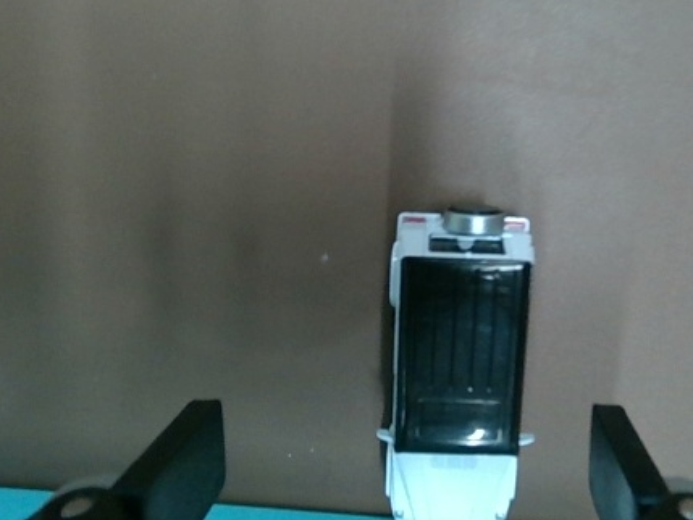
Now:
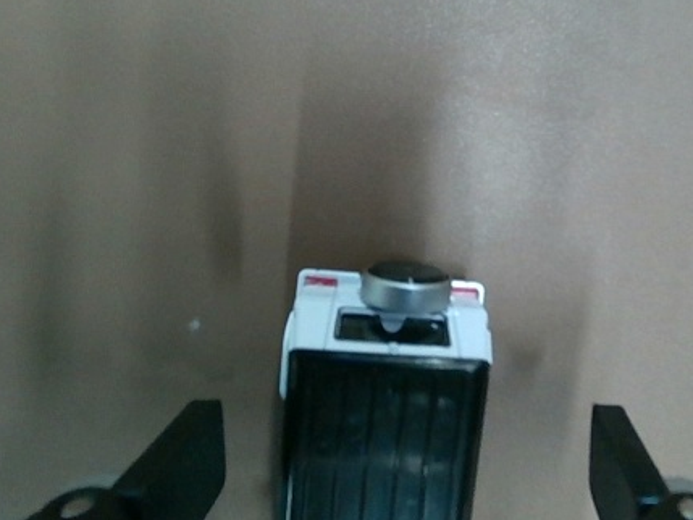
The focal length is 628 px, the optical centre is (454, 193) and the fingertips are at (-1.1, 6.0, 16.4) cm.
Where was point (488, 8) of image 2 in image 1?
[523, 20]
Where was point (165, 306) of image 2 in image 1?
[304, 244]
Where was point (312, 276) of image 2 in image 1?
[408, 217]
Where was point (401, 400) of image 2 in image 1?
[474, 288]
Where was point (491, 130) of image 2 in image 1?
[530, 108]
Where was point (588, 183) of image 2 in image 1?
[604, 144]
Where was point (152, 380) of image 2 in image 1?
[297, 295]
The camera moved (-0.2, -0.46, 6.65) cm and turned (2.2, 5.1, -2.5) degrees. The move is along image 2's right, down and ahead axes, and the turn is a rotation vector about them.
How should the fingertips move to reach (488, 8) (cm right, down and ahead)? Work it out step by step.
In image 1: (523, 20)
Lens distortion: small
With the camera's turn undone = (523, 20) rotated by (-2.2, -5.1, 2.5) degrees = (473, 49)
Disparity in y = 49 - 8 = 41 px
Pixels from centre = 49 - 193 = -144 px
Depth = (focal length · move down - pixels from centre · move ahead) / disparity = (628 · (-0.46) - (-144) · 6.65) / 41 = (-288.88 - (-957.6)) / 41 = 668.72 / 41 = 16.3 cm
Right of the camera = (x - centre x) · depth / focal length = (488 - 454) · 16.3 / 628 = 0.9 cm
Down from the camera = (y - centre y) · depth / focal length = (8 - 193) · 16.3 / 628 = -4.8 cm
From the fingertips = (right, down, depth) - fingertips = (0.9, -4.8, 16.3) - (-1.1, 6.0, 16.4) = (2.0, -10.8, -0.1) cm
Between the fingers? no
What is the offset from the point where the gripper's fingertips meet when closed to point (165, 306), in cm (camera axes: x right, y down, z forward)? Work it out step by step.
In image 1: (304, 244)
Lens distortion: small
With the camera's turn undone = (304, 244) rotated by (-2.2, -5.1, 2.5) degrees = (240, 262)
Disparity in x = 240 - 165 = 75 px
Pixels from centre = 240 - 454 = -214 px
Depth = (focal length · move right - pixels from centre · move ahead) / disparity = (628 · (-0.2) - (-214) · 6.65) / 75 = (-125.6 - (-1423.1)) / 75 = 1297.5 / 75 = 17.3 cm
Right of the camera = (x - centre x) · depth / focal length = (165 - 454) · 17.3 / 628 = -8.0 cm
Down from the camera = (y - centre y) · depth / focal length = (306 - 193) · 17.3 / 628 = 3.1 cm
From the fingertips = (right, down, depth) - fingertips = (-8.0, 3.1, 17.3) - (-1.1, 6.0, 16.4) = (-6.9, -2.9, 0.9) cm
Between the fingers? no
